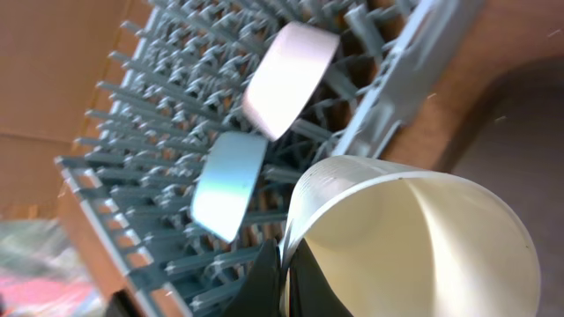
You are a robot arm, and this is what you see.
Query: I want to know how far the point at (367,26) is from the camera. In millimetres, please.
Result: Depth: 254 mm.
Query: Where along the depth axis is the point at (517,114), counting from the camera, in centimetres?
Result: That's 24.2 cm.
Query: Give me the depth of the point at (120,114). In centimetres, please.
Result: Around 55.8 cm.
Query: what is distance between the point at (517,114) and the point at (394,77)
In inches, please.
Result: I get 4.8 in.
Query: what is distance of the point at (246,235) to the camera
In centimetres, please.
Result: The camera is 37.6 cm from the point at (246,235).
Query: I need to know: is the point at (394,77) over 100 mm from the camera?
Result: Yes
